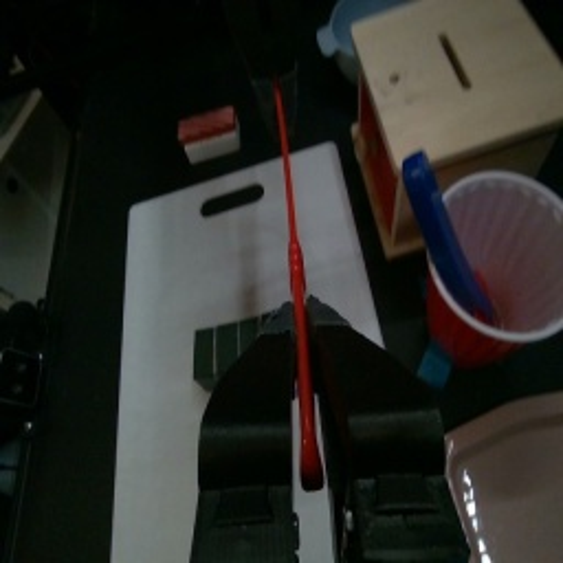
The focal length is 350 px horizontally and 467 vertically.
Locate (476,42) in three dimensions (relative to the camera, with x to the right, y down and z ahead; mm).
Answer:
(172, -160, 303)

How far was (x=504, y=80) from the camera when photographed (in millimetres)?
283

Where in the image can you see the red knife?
(297, 271)

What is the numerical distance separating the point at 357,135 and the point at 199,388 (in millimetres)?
274

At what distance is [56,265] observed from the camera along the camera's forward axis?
1.446ft

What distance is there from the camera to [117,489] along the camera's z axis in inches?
12.71

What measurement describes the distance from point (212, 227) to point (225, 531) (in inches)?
14.63

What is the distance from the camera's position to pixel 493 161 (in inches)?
11.10

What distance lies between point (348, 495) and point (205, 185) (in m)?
0.406

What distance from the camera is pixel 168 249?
16.46 inches

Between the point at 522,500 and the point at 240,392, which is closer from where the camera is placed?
the point at 240,392

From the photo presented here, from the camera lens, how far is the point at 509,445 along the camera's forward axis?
28.2 centimetres

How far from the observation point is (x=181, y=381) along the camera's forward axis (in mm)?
352

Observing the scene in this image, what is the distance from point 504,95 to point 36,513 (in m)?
0.506

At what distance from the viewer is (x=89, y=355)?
0.382m

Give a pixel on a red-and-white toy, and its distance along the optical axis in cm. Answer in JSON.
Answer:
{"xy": [210, 133], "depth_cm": 44.7}

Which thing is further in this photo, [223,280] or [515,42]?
[223,280]

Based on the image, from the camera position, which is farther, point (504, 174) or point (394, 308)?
point (394, 308)

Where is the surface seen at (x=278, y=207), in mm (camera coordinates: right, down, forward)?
(-7, -67, 415)
